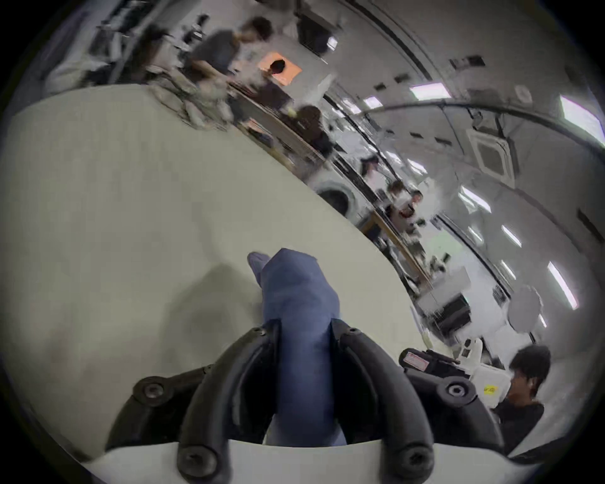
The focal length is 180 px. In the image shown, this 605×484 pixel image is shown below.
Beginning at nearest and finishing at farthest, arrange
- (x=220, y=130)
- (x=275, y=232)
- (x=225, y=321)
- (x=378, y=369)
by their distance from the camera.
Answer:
(x=378, y=369) → (x=225, y=321) → (x=275, y=232) → (x=220, y=130)

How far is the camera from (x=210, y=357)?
0.143 metres

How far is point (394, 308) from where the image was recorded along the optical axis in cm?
61.7

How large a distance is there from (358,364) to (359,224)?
1.628 m

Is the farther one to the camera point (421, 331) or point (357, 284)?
point (421, 331)

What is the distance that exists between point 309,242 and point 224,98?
2.232 feet

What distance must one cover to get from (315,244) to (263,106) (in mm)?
1359

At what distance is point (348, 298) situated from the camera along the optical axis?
1.367 feet

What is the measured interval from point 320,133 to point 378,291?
4.395 feet

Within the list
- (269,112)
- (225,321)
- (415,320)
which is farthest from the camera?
(269,112)

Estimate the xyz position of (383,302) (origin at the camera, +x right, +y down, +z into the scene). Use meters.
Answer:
(0.281, 0.208, 0.568)

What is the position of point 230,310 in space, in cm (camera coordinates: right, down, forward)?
(-8.8, 8.2, 19.5)

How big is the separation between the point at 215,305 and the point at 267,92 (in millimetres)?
1650

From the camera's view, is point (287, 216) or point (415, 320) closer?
point (287, 216)

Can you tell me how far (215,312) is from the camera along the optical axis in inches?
7.07

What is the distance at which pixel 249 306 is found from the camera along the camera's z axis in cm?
21.9

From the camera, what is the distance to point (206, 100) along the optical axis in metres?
0.506

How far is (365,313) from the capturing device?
42.6cm

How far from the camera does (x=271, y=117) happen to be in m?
1.215

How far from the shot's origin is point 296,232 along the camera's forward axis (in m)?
0.442

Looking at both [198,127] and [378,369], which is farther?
[198,127]

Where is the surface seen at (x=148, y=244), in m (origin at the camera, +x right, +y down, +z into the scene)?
(-0.184, 0.002, 0.163)

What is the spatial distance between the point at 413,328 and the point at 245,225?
0.781 meters
